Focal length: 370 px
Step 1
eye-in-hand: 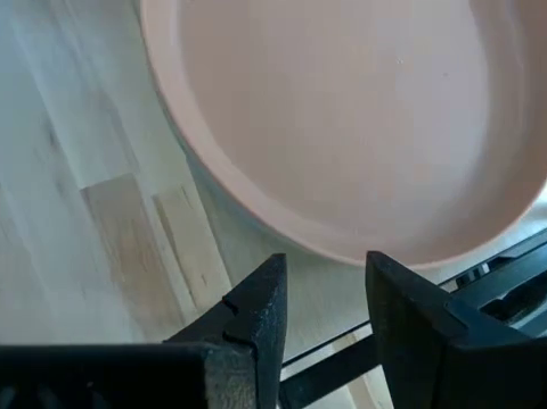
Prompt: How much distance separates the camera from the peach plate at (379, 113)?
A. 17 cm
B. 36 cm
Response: A. 17 cm

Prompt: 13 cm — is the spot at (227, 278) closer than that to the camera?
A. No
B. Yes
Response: A. No

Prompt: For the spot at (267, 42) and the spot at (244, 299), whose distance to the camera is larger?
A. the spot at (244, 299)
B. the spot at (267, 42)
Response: B. the spot at (267, 42)

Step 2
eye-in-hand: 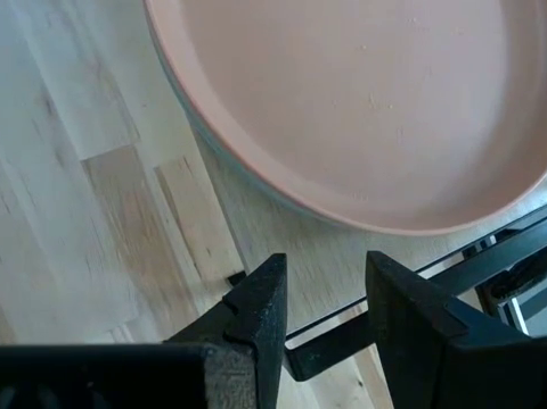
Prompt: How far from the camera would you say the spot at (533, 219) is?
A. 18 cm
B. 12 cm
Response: A. 18 cm

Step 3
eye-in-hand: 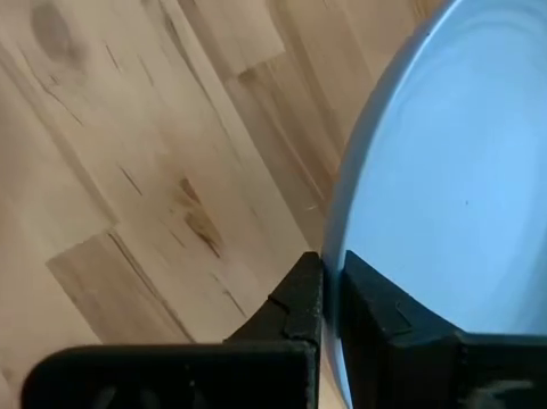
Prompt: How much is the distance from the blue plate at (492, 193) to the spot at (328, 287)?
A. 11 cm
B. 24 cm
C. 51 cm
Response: A. 11 cm

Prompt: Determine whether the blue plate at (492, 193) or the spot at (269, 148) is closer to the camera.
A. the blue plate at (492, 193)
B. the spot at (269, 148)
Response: A. the blue plate at (492, 193)

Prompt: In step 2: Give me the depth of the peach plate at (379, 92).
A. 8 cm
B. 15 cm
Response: B. 15 cm

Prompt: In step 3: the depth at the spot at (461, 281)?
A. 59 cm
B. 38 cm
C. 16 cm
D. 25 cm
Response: C. 16 cm

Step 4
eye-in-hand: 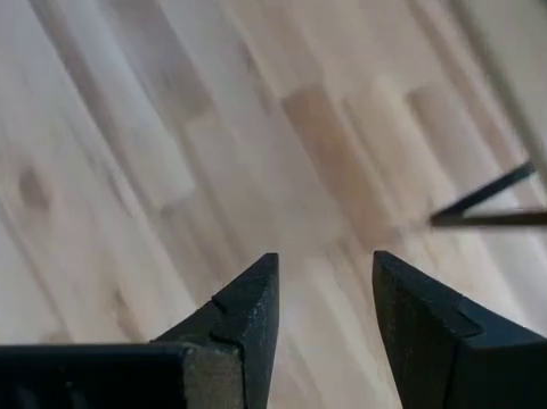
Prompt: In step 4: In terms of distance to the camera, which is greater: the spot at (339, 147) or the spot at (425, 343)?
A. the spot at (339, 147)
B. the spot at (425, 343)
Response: A. the spot at (339, 147)

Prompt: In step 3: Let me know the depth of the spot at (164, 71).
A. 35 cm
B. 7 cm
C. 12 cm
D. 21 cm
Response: D. 21 cm

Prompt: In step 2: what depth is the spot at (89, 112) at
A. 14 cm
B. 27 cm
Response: B. 27 cm

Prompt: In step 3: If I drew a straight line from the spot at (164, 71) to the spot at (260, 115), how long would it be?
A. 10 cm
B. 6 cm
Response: B. 6 cm

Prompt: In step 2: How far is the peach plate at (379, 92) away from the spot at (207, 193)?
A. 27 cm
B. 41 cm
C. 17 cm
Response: C. 17 cm

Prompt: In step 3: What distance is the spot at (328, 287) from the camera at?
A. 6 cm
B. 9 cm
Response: B. 9 cm

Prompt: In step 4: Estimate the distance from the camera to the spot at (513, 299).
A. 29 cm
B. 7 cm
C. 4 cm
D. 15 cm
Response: A. 29 cm

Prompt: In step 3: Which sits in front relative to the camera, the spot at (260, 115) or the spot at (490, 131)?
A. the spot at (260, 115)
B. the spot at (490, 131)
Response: B. the spot at (490, 131)

